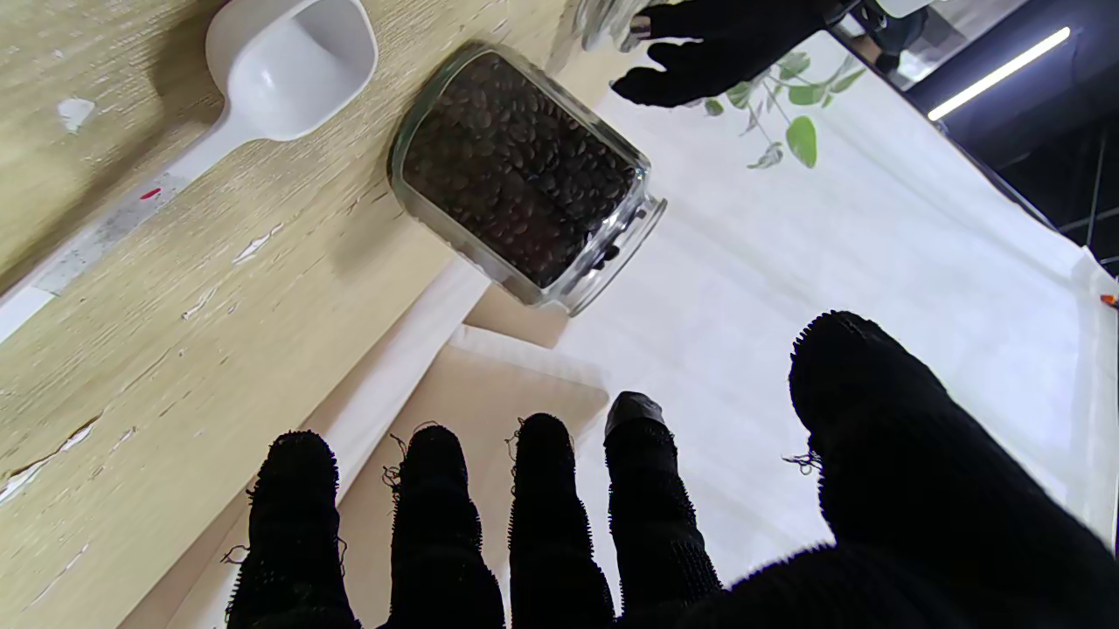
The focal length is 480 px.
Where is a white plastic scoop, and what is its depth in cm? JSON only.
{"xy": [289, 46], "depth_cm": 14.0}
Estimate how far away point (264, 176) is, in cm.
18.5
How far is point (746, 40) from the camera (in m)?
0.343
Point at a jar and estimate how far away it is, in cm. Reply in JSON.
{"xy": [518, 176], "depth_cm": 25.2}
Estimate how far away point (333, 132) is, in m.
0.206
